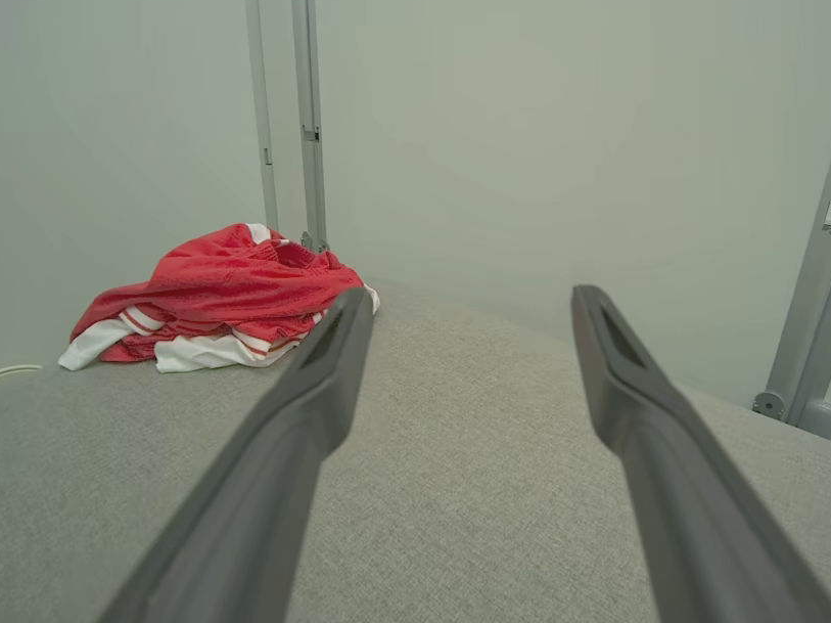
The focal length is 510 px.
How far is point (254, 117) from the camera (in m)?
1.055
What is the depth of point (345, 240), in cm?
119.8
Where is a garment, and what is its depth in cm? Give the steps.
Pixel: (237, 295)
Edge pixels: (168, 253), (236, 363)
Apparent span = sqrt((236 - 168)^2 + (363 - 253)^2) = 129 px
True span: about 11.6 cm
Depth = focal length * true span / apparent span = 510 * 11.6 / 129 = 45.9 cm
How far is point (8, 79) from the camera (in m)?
0.735
